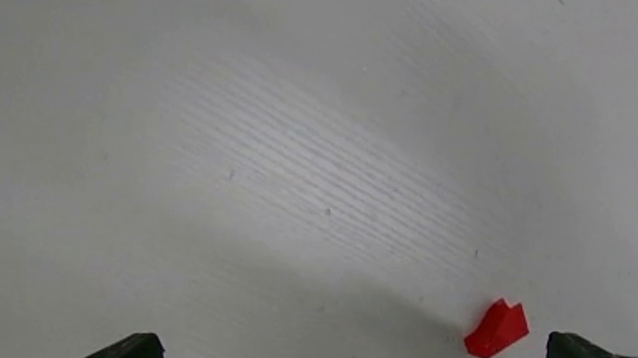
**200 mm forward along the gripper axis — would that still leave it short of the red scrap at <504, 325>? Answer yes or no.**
no

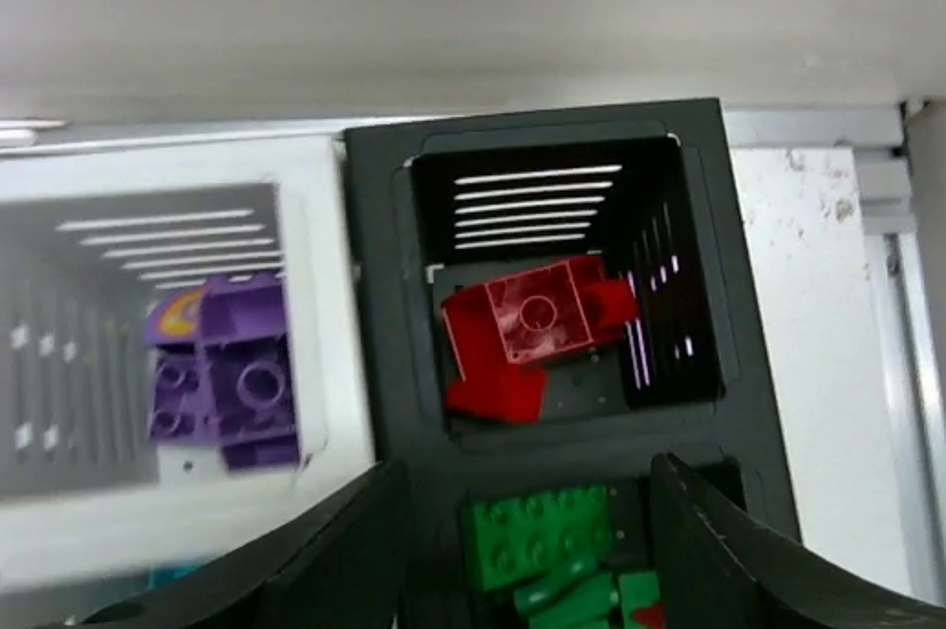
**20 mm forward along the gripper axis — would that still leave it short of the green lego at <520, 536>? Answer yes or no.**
yes

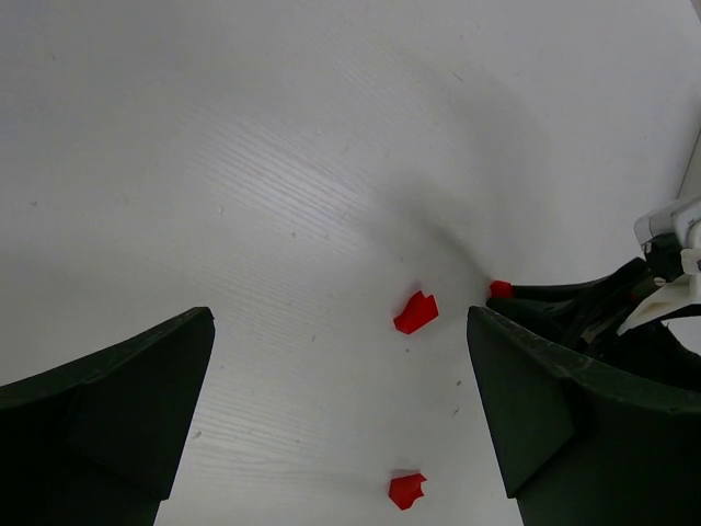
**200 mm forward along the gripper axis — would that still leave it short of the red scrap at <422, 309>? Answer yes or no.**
no

